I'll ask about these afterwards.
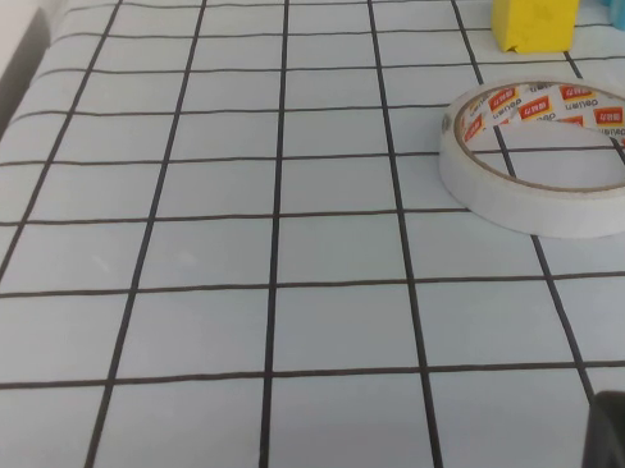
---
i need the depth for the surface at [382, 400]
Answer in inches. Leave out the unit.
9.4
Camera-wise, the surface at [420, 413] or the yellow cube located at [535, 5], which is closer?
surface at [420, 413]
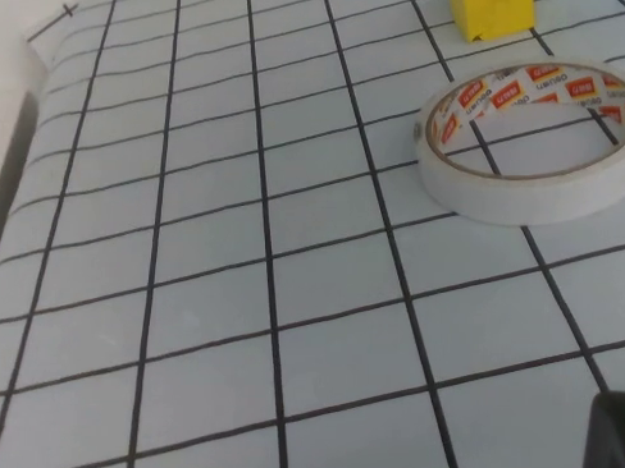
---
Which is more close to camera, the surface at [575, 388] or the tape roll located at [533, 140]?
surface at [575, 388]
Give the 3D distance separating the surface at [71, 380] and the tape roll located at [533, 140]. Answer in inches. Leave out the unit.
8.4
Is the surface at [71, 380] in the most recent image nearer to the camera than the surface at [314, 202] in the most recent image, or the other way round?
surface at [71, 380] in the most recent image
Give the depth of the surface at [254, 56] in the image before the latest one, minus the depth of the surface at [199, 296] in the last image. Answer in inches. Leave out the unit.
4.7
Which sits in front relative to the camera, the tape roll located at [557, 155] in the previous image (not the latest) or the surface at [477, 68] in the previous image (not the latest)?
tape roll located at [557, 155] in the previous image (not the latest)
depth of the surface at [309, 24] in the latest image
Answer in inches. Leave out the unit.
19.3
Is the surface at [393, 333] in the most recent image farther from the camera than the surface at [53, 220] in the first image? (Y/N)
N.
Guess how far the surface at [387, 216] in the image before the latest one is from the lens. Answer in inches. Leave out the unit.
12.3
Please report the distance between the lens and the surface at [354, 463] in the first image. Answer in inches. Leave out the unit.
8.7
